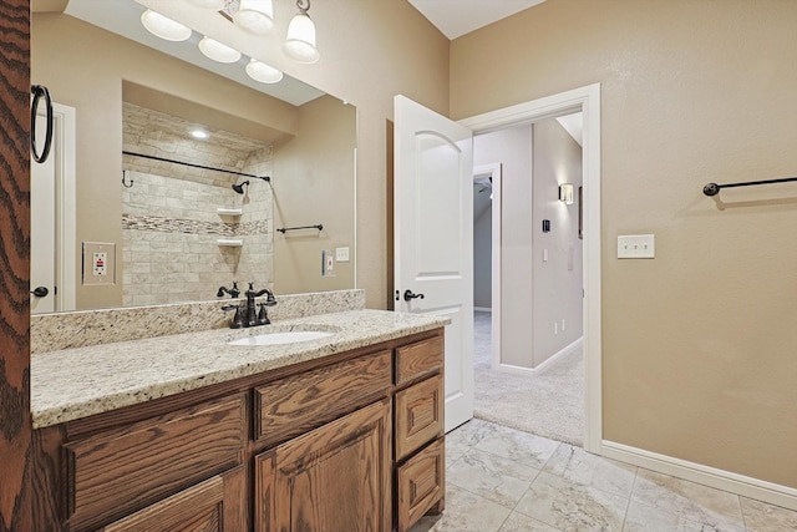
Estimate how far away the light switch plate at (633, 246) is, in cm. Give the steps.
Edges: (616, 247), (655, 246)
True size ~ 20.4 cm
Apparent size = sqrt((655 - 616)**2 + (247 - 246)**2) = 39 px
Focal length ~ 370 px
Depth = focal length * true size / apparent size = 370 * 20.4 / 39 = 193.5 cm
